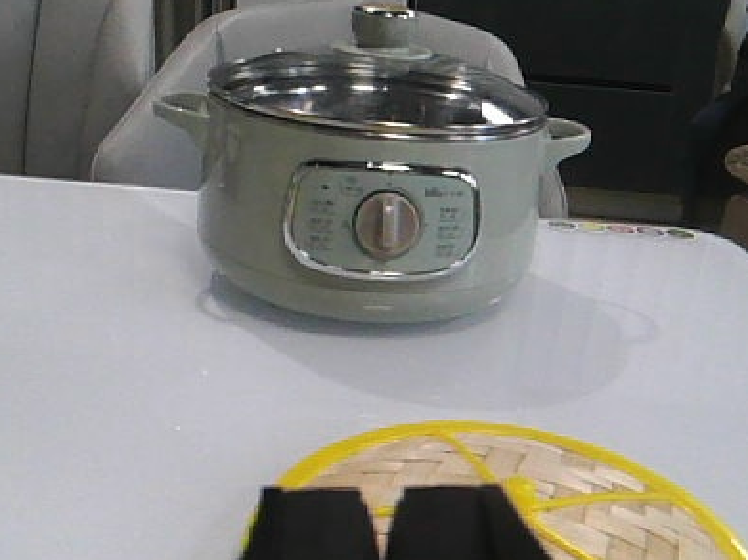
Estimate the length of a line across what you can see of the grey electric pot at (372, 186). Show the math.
True size ≈ 18.1 cm
Opposite edges: (369, 55), (378, 322)
Apparent size = √((378 - 369)² + (322 - 55)²) = 267 px
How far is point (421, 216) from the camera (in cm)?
57.2
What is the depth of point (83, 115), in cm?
144.7
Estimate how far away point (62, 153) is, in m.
1.477
